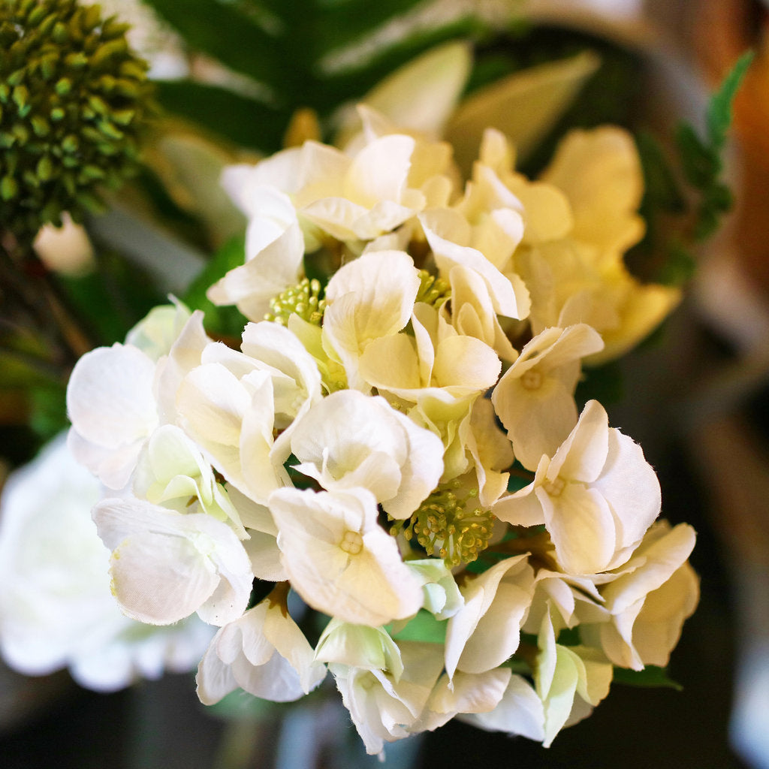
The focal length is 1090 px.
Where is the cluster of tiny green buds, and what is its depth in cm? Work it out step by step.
Position in the image: (450, 524)
Endpoints: (393, 525), (493, 526)
Size in the image = sqrt((493 - 393)^2 + (526 - 525)^2) = 100 px
True size: about 2.6 cm
Depth = focal length * true size / size in the image = 1090 * 2.6 / 100 = 28.3 cm
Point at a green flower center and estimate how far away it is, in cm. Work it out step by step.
Position in the image: (298, 303)
Endpoints: (264, 315), (320, 296)
Size in the image = sqrt((320 - 264)^2 + (315 - 296)^2) = 59 px
True size: about 1.6 cm
Depth = focal length * true size / size in the image = 1090 * 1.6 / 59 = 29.6 cm
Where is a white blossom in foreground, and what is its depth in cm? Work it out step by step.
Position in the image: (646, 601)
Endpoints: (614, 663), (685, 524)
Size in the image = sqrt((685 - 614)^2 + (663 - 524)^2) = 156 px
True size: about 4.2 cm
Depth = focal length * true size / size in the image = 1090 * 4.2 / 156 = 29.3 cm
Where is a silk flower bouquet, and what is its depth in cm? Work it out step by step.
Position in the image: (399, 442)
Endpoints: (366, 746), (445, 142)
Size in the image = sqrt((445 - 366)^2 + (746 - 142)^2) = 609 px
True size: about 15.9 cm
Depth = focal length * true size / size in the image = 1090 * 15.9 / 609 = 28.5 cm
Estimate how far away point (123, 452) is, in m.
0.303
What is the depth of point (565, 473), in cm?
28.7
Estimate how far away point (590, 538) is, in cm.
27.8
